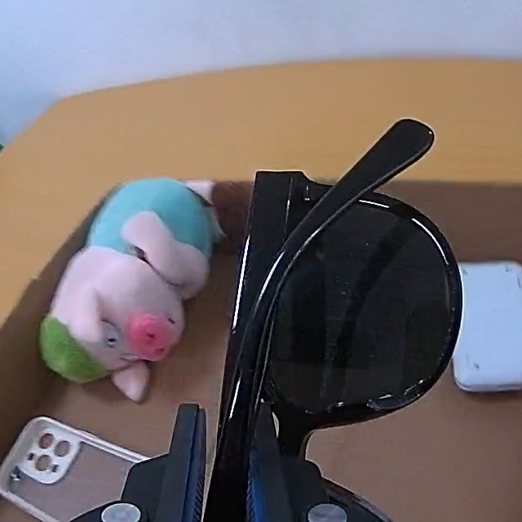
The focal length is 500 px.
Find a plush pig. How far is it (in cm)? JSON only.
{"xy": [117, 307], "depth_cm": 34.0}
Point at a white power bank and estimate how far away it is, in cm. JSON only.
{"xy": [497, 351], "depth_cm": 28.3}
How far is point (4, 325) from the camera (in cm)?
36.1
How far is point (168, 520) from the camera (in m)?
0.078
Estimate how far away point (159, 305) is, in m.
0.358
